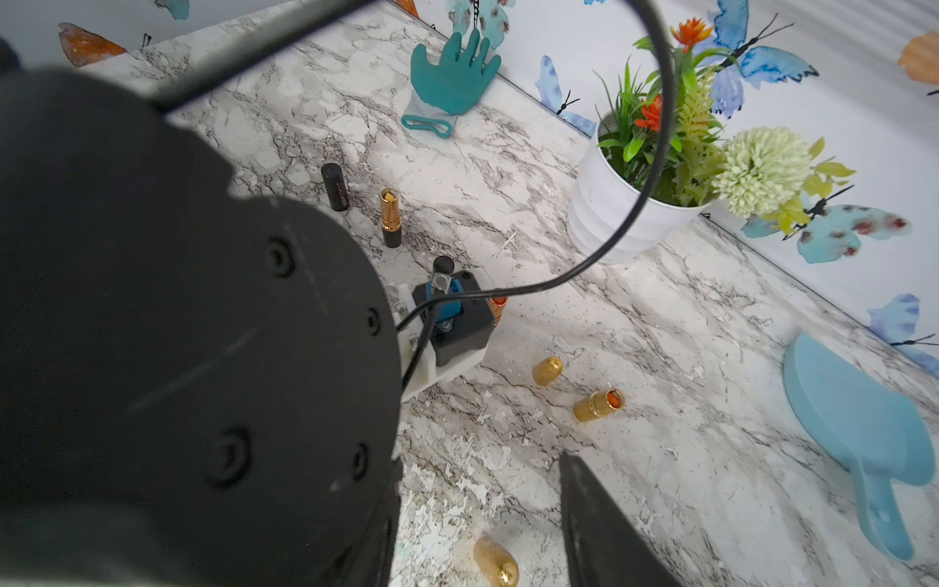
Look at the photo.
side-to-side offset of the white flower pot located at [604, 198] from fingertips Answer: 12.2 cm right.
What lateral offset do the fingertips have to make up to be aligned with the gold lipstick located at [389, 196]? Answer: 7.8 cm left.
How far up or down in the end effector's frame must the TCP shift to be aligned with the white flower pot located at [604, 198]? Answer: 2.3 cm up.
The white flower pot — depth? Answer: 30.8 cm.
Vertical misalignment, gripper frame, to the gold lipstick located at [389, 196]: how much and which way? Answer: 2.5 cm up.
